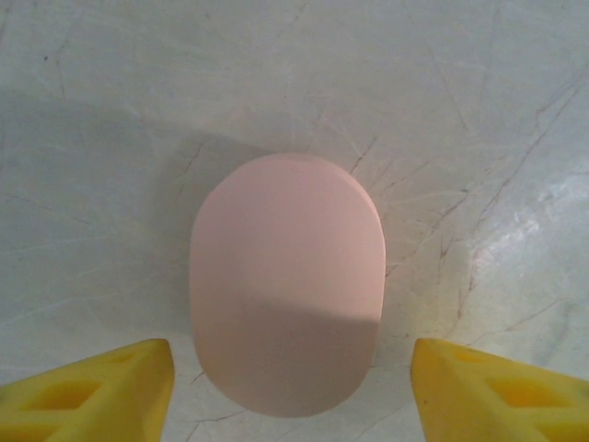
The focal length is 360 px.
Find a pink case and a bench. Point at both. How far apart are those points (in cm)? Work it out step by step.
Pink case: at (285, 284), depth: about 7.1 cm
Bench: at (479, 110), depth: about 8.4 cm
Offset across the image: about 6.0 cm
Depth offset = 8.4 - 7.1 = 1.3 cm
Total distance = sqrt(offset across the image^2 + depth offset^2) = sqrt(6.0^2 + 1.3^2) = 6.1 cm
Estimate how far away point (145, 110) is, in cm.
9.2
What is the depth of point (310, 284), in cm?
7.0
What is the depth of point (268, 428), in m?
0.12
